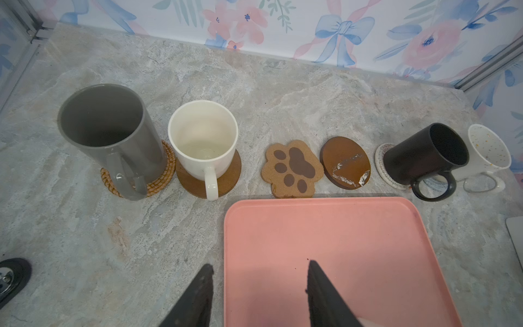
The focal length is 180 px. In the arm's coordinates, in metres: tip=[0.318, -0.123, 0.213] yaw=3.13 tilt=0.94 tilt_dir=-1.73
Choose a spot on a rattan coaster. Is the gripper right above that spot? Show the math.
Rattan coaster: at (164, 175)
Going straight down, the gripper lands at: (231, 264)
Offset right in the image ≈ -0.112 m
Offset up in the image ≈ 0.119 m
Image right, in the arm's axes = (cos(yaw), sin(yaw)) = (cos(3.13), sin(3.13)) = (-1.000, 0.012)
Image up, in the arm's axes = (-sin(yaw), cos(yaw)) = (-0.012, -1.000)
Move = offset right × image right + offset up × image up = -0.112 × (-1.000, 0.012) + 0.119 × (-0.012, -1.000) = (0.111, -0.120) m
Goal = tip + move = (0.318, -0.123) + (0.111, -0.120) = (0.429, -0.243) m
Length of the move = √(0.111² + (-0.120)²) = 0.163 m
Lined up (within 0.02 m)? 0.163 ≥ 0.02, so no
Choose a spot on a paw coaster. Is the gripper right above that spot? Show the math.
Paw coaster: at (293, 168)
Going straight down, the gripper lands at: (231, 264)
Offset right in the image ≈ 0.105 m
Offset up in the image ≈ 0.149 m
Image right, in the arm's axes = (cos(yaw), sin(yaw)) = (cos(3.13), sin(3.13)) = (-1.000, 0.012)
Image up, in the arm's axes = (-sin(yaw), cos(yaw)) = (-0.012, -1.000)
Move = offset right × image right + offset up × image up = 0.105 × (-1.000, 0.012) + 0.149 × (-0.012, -1.000) = (-0.107, -0.148) m
Goal = tip + move = (0.318, -0.123) + (-0.107, -0.148) = (0.211, -0.271) m
Length of the move = √((-0.107)² + (-0.148)²) = 0.183 m
Lined up (within 0.02 m)? 0.183 ≥ 0.02, so no
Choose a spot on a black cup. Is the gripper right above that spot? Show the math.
Black cup: at (424, 152)
Going straight down, the gripper lands at: (231, 264)
Offset right in the image ≈ 0.326 m
Offset up in the image ≈ 0.166 m
Image right, in the arm's axes = (cos(yaw), sin(yaw)) = (cos(3.13), sin(3.13)) = (-1.000, 0.012)
Image up, in the arm's axes = (-sin(yaw), cos(yaw)) = (-0.012, -1.000)
Move = offset right × image right + offset up × image up = 0.326 × (-1.000, 0.012) + 0.166 × (-0.012, -1.000) = (-0.328, -0.162) m
Goal = tip + move = (0.318, -0.123) + (-0.328, -0.162) = (-0.010, -0.285) m
Length of the move = √((-0.328)² + (-0.162)²) = 0.366 m
Lined up (within 0.02 m)? 0.366 ≥ 0.02, so no
